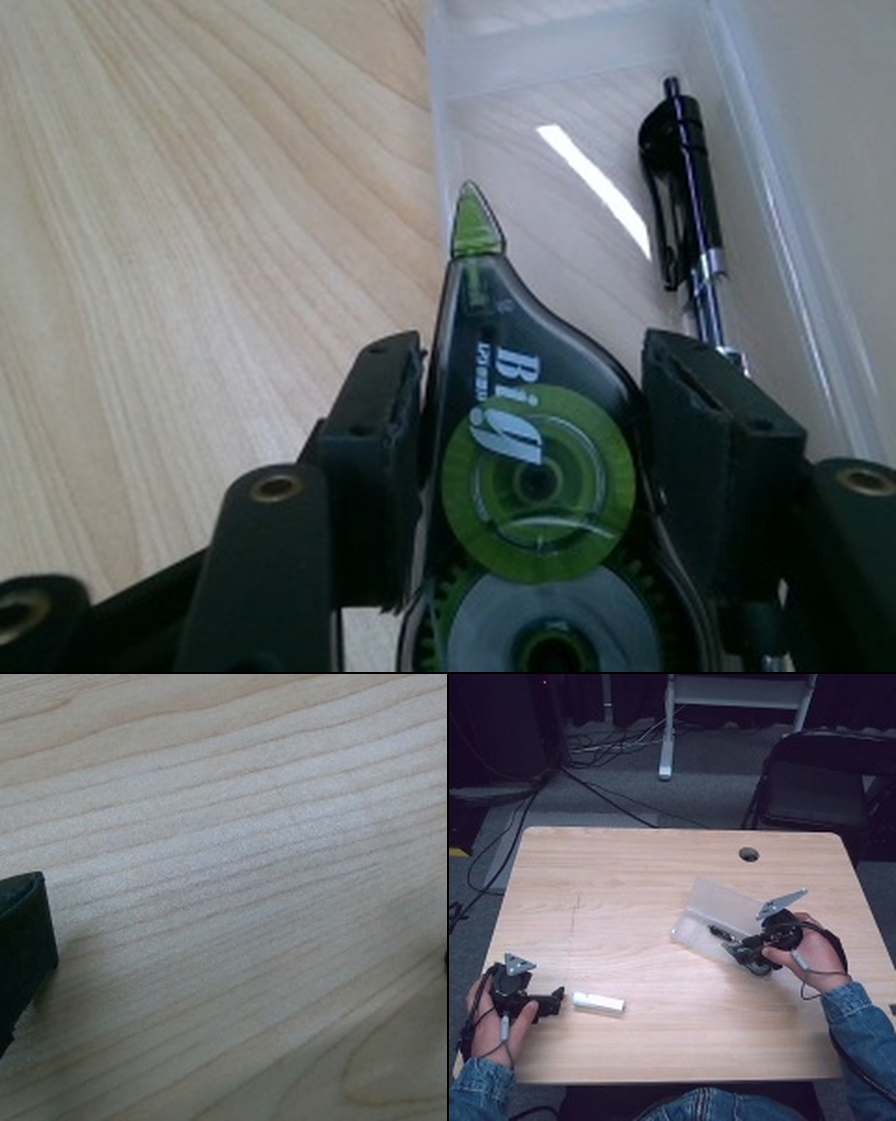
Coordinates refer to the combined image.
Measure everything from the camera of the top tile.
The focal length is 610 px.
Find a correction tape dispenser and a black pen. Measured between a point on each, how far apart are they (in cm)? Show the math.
Correction tape dispenser: pixel (516, 421), depth ≈ 8.6 cm
Black pen: pixel (681, 180), depth ≈ 14.4 cm
Difference in the image plane ≈ 6.5 cm
Depth difference = 14.4 - 8.6 = 5.8 cm
Total distance = √(difference in the image plane² + depth difference²) = √(6.5² + 5.8²) = 8.7 cm
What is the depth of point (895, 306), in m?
0.136
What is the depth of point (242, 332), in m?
0.159
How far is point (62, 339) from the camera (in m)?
0.167
